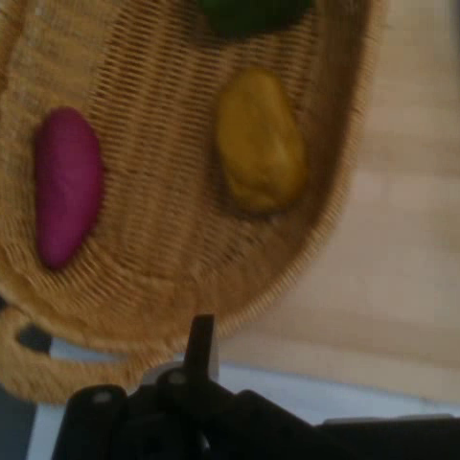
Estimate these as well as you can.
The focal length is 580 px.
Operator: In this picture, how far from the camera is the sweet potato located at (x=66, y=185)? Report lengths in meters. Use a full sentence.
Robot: The range from the camera to the sweet potato located at (x=66, y=185) is 0.399 m.
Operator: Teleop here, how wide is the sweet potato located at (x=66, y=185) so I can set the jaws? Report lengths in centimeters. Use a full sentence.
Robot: In reality, the sweet potato located at (x=66, y=185) is 4.6 cm wide.
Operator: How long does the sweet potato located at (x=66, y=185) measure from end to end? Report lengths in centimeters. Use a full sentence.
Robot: The overall length of the sweet potato located at (x=66, y=185) works out to 10.9 cm.
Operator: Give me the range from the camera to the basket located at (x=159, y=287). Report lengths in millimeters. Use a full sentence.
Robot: Seen from the camera, the basket located at (x=159, y=287) lies at a depth of 416 mm.
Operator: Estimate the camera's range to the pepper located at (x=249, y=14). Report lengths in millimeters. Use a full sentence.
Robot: The depth of the pepper located at (x=249, y=14) is 411 mm.
